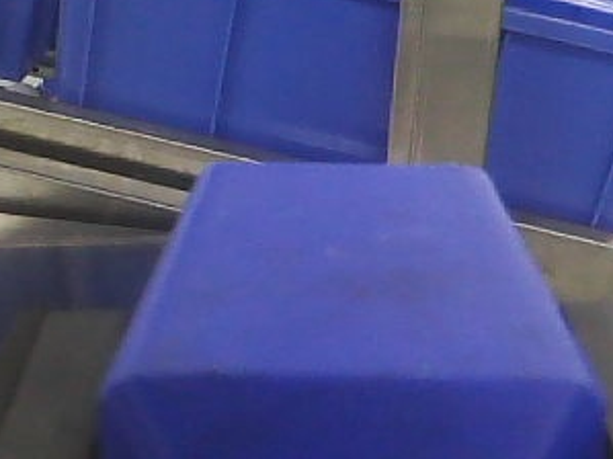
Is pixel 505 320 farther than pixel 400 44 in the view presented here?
No

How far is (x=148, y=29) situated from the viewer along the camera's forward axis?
72.2 centimetres

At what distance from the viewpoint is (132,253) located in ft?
2.21

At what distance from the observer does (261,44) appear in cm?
71.8

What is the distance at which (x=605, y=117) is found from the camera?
2.338 ft

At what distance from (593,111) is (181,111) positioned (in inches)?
11.72

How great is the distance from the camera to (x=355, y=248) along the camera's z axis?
9.5 cm

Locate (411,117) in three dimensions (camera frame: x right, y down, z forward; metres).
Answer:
(0.068, -0.073, 0.659)

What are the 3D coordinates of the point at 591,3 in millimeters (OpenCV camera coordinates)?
(197, -156, 683)

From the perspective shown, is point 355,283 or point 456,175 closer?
point 355,283

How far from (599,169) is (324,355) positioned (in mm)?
687

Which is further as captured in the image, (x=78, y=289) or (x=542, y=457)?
(x=78, y=289)

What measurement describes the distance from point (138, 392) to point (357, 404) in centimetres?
1.6

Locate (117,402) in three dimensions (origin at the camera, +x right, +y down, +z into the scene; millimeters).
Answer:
(-14, 13, 79)

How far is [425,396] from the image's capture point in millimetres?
77

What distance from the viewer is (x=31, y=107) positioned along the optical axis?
2.394 ft

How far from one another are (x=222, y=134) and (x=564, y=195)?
0.26m

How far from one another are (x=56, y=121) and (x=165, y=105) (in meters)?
0.08

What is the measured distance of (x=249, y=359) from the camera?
79 mm

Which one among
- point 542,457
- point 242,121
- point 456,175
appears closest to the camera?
point 542,457

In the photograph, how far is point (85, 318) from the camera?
4.51 inches

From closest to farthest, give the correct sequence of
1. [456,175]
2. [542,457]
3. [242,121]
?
[542,457] → [456,175] → [242,121]

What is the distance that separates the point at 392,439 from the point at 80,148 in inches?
26.96
